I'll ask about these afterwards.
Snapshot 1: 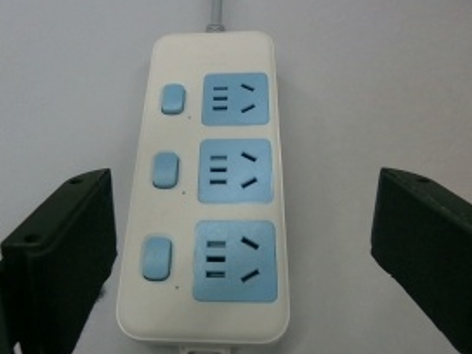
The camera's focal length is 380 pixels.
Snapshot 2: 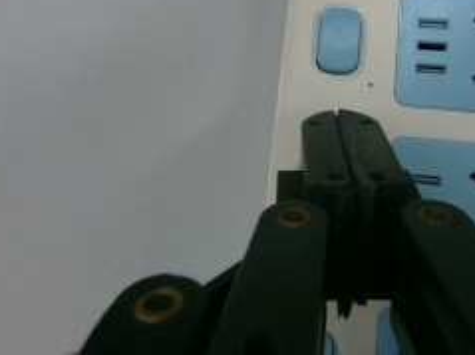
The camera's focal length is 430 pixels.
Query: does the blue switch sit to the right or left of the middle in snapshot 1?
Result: left
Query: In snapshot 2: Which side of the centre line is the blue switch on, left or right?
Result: right
